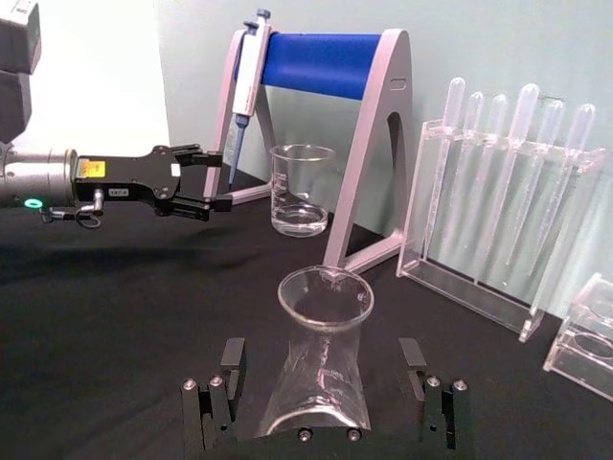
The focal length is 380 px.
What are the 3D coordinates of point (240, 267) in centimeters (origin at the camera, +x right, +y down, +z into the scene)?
(-7.8, 4.6, 46.4)

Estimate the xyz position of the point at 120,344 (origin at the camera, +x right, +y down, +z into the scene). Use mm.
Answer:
(-165, 103, 337)

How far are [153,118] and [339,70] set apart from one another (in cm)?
78.6

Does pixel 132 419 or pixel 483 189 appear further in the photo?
pixel 483 189

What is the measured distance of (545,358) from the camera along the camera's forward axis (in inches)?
13.52

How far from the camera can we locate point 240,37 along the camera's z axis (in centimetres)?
52.2

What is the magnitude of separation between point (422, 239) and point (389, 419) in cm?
24.1

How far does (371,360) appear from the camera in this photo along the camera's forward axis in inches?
13.22

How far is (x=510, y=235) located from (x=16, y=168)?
494 mm

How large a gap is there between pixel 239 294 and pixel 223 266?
2.46 inches

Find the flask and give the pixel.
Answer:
(321, 383)

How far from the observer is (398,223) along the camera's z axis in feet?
1.686

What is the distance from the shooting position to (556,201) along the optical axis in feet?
1.218

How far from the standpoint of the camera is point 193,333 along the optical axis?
13.93 inches

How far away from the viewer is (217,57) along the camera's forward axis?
786mm

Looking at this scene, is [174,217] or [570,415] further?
[174,217]

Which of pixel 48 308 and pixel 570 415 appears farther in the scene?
pixel 48 308

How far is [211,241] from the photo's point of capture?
0.522m
